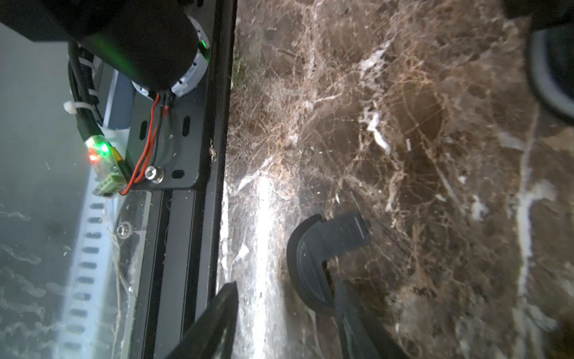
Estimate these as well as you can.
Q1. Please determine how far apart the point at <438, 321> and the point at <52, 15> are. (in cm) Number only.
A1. 24.0

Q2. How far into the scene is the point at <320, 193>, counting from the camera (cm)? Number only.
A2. 13.4

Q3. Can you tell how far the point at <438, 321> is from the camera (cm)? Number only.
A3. 10.8

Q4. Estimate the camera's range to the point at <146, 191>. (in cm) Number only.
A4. 15.9

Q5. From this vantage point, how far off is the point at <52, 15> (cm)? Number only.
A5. 9.4

